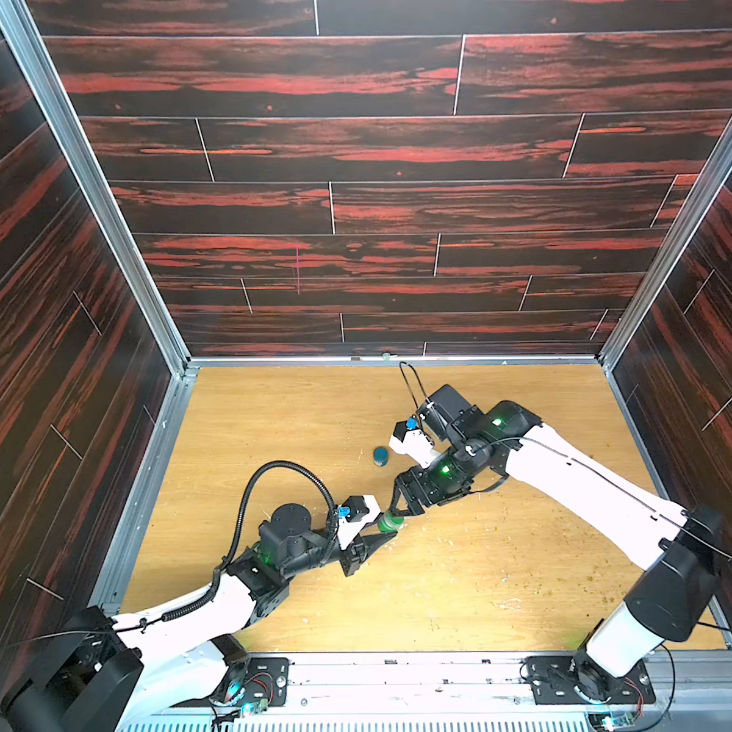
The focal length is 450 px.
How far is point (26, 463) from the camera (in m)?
0.724
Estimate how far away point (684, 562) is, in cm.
42.0
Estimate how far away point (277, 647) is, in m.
0.793
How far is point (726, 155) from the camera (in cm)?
81.8
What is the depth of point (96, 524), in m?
0.906
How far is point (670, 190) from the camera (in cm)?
89.4
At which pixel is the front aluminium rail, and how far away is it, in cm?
(331, 690), 75.1 cm
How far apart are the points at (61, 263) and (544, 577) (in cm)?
106.7
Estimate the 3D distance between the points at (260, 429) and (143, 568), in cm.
38.3
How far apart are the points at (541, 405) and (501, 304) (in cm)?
27.5
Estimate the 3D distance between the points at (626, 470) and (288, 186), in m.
0.956
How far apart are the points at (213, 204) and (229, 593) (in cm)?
73.3
